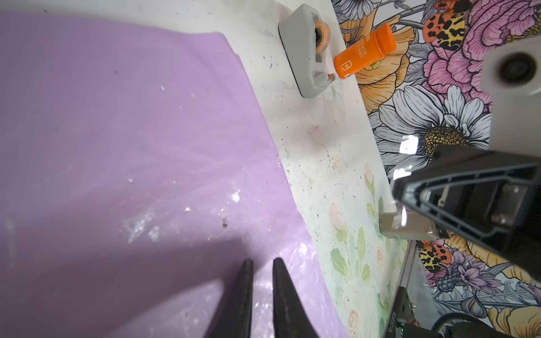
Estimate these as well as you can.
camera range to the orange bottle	14.6 inches
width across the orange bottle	2.0 inches
